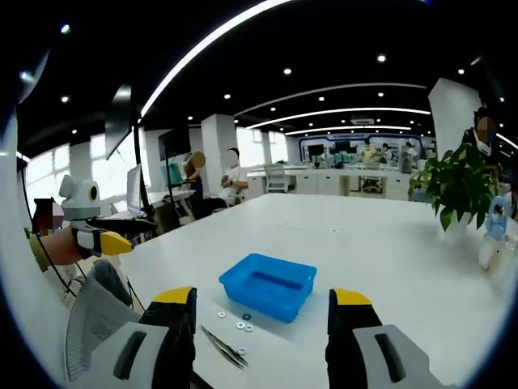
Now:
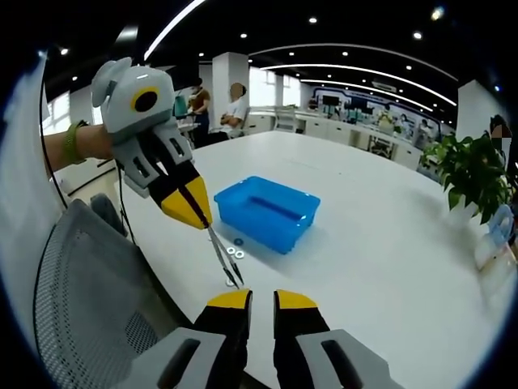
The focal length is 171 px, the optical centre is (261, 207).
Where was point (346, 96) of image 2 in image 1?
[329, 140]
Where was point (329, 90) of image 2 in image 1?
[312, 139]
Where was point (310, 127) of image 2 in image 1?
[300, 182]
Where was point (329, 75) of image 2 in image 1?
[311, 124]
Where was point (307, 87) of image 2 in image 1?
[292, 140]
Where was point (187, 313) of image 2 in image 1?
[207, 379]
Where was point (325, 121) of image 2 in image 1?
[314, 172]
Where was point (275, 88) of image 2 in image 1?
[262, 146]
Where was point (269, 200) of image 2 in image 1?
[269, 274]
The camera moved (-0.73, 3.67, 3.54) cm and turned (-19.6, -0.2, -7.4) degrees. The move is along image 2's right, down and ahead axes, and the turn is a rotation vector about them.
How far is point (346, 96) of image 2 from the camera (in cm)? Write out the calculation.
In image 1: (329, 140)
Lens distortion: too large to triangulate
Estimated depth ≈ 489.4 cm
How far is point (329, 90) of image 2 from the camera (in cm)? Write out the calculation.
In image 1: (312, 139)
Lens distortion: too large to triangulate
Estimated depth ≈ 521.1 cm
